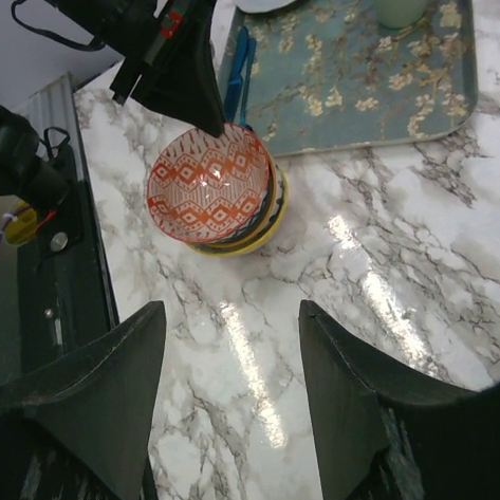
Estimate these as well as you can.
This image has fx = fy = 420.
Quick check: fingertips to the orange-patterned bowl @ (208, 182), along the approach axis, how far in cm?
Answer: ~24.6 cm
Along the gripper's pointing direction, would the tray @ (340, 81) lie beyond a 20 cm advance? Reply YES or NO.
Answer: YES
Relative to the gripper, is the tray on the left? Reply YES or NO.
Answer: NO
